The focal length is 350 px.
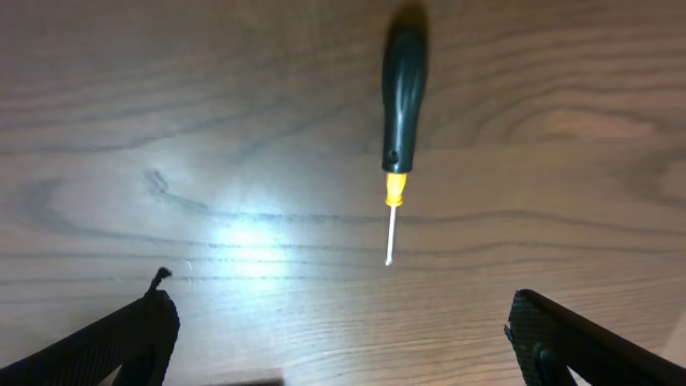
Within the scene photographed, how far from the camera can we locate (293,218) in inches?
8.78

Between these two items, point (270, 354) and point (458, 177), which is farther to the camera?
point (270, 354)

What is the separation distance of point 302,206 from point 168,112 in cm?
9.3

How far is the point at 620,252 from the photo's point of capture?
0.259 meters

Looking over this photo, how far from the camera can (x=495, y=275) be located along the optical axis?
10.19 inches

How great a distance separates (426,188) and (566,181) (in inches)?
3.73

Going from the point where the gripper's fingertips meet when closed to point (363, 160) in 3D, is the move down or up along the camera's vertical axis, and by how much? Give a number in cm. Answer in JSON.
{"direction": "up", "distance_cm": 5.3}

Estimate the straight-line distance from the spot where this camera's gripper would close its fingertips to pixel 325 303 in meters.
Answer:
0.171

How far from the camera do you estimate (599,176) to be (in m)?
0.227

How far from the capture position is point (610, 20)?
0.603 feet

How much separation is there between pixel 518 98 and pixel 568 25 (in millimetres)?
43

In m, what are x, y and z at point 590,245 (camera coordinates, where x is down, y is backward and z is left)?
(0.039, -0.253, -0.184)

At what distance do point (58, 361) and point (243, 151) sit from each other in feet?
0.493

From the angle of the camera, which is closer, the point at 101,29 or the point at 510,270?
the point at 101,29

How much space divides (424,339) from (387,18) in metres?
0.240

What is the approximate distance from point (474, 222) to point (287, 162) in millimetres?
131

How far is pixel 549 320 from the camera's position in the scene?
3.04 inches

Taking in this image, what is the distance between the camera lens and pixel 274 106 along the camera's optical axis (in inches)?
7.49

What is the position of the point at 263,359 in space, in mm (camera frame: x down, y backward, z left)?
(136, -280, 62)

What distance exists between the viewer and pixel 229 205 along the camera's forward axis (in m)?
0.215

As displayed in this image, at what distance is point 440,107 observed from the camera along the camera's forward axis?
198mm

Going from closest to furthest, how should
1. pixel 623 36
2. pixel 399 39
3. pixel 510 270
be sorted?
pixel 399 39 < pixel 623 36 < pixel 510 270

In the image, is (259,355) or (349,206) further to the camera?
(259,355)

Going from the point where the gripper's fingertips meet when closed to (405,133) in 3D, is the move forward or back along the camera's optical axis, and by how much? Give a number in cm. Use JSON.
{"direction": "forward", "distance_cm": 9.1}

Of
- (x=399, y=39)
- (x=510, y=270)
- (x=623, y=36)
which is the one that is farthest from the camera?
(x=510, y=270)

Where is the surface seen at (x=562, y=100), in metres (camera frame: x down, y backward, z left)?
(-0.053, -0.202, -0.130)

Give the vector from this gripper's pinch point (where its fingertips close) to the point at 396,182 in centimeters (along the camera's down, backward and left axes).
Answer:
(-4.0, -10.7, -3.3)
